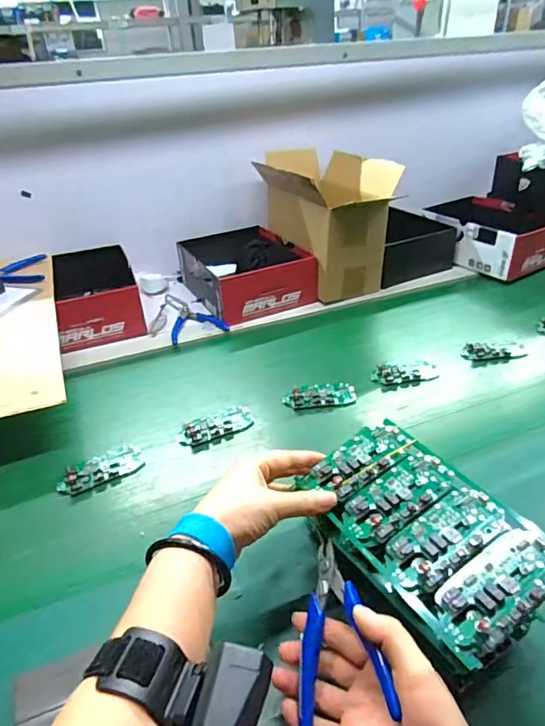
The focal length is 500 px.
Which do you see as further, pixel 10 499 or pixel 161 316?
pixel 161 316

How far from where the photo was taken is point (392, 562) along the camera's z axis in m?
0.368

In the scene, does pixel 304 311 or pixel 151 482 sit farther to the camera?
pixel 304 311

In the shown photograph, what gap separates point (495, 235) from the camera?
0.926m

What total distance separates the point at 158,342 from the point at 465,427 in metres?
0.494

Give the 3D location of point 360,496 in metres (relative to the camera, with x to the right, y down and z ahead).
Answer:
(0.071, 0.108, 0.408)

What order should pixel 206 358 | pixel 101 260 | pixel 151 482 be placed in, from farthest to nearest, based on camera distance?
pixel 101 260, pixel 206 358, pixel 151 482

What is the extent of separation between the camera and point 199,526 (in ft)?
1.164

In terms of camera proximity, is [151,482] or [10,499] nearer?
[151,482]

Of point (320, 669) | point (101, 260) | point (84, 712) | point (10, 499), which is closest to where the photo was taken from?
point (84, 712)

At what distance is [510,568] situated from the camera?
345 mm

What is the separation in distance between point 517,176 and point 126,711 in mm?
1102

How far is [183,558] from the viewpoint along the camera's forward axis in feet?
1.098

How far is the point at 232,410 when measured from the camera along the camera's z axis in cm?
67.4

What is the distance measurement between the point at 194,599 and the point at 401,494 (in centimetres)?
18.1

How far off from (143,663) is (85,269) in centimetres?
88.3

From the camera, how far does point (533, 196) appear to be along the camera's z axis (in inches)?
39.22

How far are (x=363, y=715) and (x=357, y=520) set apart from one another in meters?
0.127

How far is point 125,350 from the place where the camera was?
0.829m

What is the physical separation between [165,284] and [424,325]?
0.514m

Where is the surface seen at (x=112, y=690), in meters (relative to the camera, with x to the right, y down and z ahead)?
(-0.084, 0.171, 0.263)

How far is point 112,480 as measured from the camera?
0.579 metres

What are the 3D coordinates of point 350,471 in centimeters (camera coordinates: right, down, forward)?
(6.7, 9.3, 43.2)
